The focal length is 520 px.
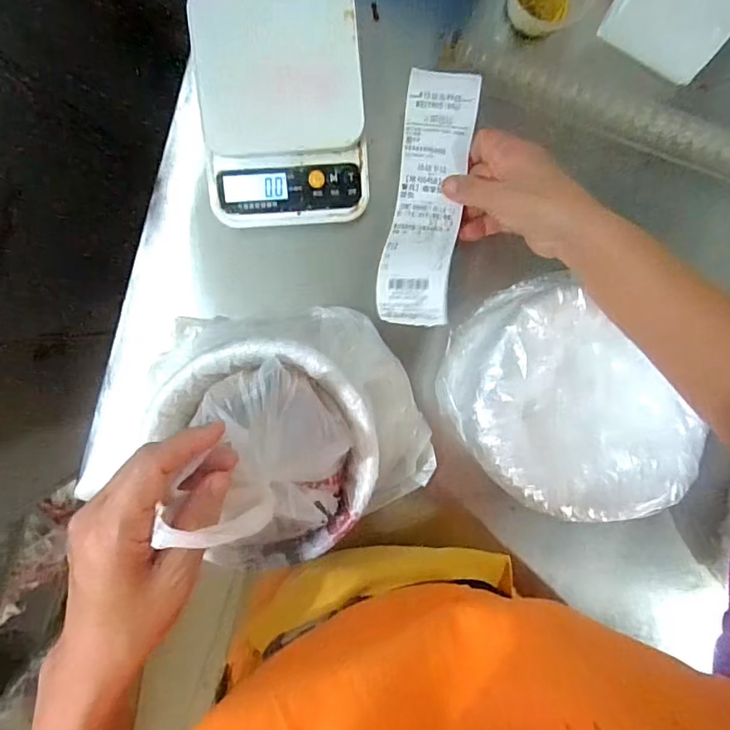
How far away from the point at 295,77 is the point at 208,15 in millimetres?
79

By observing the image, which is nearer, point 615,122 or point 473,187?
point 473,187

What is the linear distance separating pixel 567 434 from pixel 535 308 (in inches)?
4.51

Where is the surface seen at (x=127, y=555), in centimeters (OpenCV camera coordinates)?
(-11.6, 9.3, 25.2)

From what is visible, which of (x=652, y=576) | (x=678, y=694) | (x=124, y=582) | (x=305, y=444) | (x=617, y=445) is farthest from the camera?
(x=652, y=576)

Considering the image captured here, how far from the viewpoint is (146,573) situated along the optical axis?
26.0 centimetres

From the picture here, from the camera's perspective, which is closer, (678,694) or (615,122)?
(678,694)

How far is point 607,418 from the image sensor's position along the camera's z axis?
0.423m

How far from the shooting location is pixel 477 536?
488 mm

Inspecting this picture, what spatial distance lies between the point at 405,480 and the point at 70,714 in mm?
284

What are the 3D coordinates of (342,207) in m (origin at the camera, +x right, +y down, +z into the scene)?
(-0.019, -0.135, 0.442)

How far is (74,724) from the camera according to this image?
258 millimetres

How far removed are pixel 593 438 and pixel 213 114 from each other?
403 millimetres

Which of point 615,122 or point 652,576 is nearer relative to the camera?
point 615,122

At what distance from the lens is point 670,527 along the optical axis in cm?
50.3

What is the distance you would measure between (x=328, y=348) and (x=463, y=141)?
200mm

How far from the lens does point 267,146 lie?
0.429 meters

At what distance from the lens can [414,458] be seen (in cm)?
46.2

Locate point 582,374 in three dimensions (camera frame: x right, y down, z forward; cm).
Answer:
(18.8, 0.8, 44.7)

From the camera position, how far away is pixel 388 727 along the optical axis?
226mm

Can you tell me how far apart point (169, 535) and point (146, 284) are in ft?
0.936

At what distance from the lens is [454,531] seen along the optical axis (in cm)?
49.2

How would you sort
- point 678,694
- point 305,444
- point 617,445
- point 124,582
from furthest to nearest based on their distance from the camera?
point 617,445 > point 305,444 > point 124,582 > point 678,694
